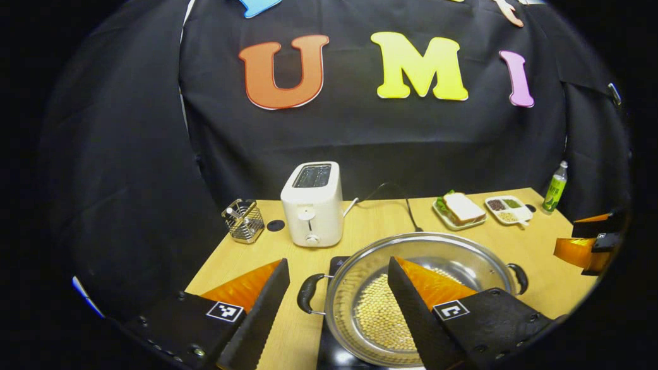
range to the sandwich at (462, 208) ... 498 millimetres
farther of the small divided tray at (508, 209) and point (446, 151) ... point (446, 151)
the boxy white toaster at (312, 204) or point (352, 44) in front ... the boxy white toaster at (312, 204)
camera depth of the counter at (236, 268) ... 406 millimetres
